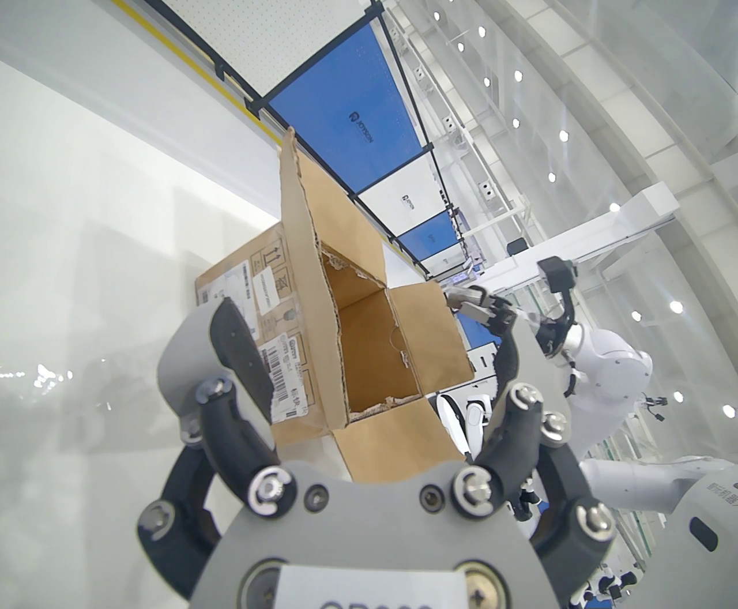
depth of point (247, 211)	20.5 in
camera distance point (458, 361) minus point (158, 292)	9.2 in
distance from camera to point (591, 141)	180.4 in
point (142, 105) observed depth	44.8 in
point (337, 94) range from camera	85.4 in
